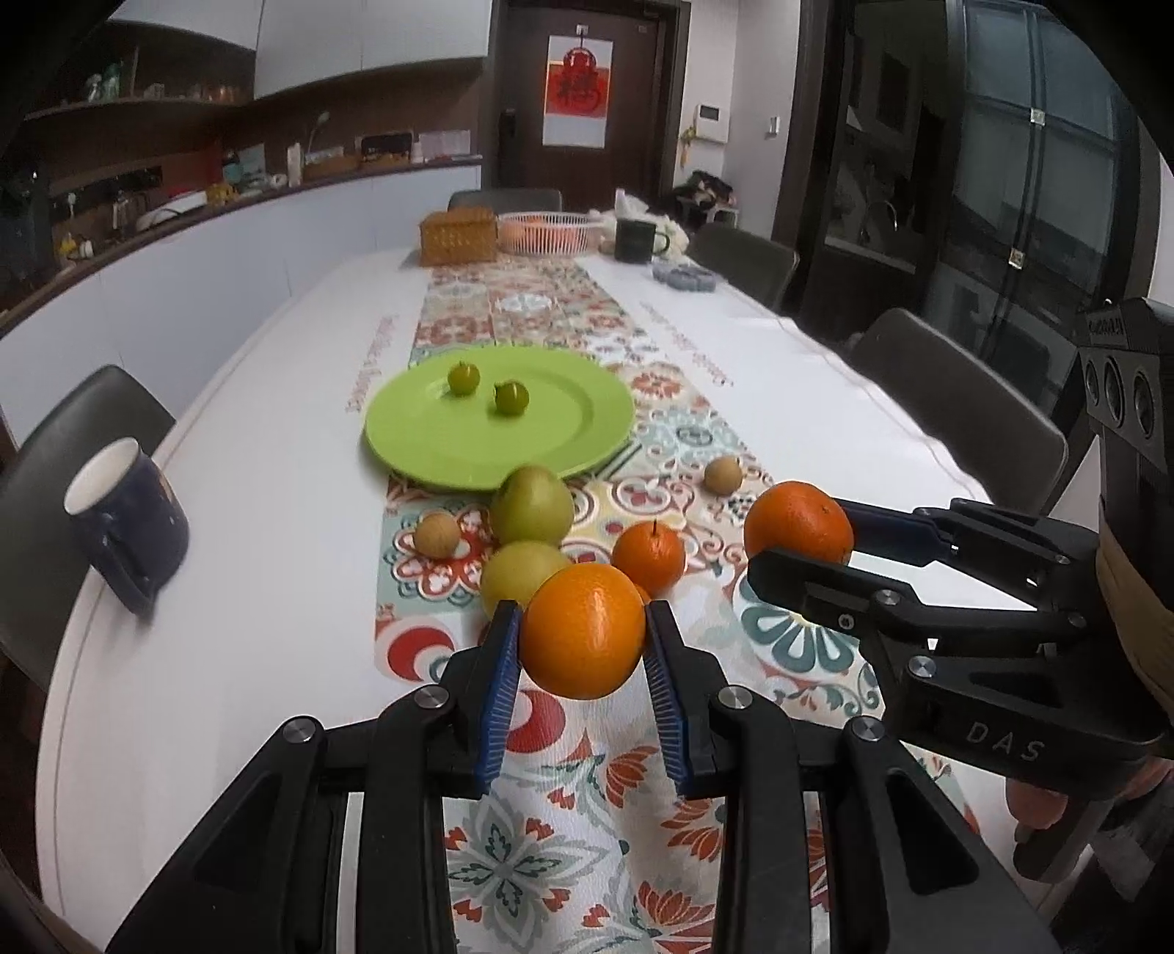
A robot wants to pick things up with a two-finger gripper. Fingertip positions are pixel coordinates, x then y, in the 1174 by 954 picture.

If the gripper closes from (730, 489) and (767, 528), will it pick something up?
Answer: No

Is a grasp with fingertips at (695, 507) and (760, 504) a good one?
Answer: No

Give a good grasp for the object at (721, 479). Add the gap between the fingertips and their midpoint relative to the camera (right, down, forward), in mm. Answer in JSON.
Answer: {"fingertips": [[699, 462], [747, 506]], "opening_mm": 55, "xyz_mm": [103, -11, 321]}

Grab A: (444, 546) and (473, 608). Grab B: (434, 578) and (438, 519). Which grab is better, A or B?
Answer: B

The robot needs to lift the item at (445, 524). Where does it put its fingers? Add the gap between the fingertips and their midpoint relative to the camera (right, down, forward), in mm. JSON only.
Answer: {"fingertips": [[398, 556], [478, 536]], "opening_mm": 50, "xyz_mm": [-86, 28, 260]}

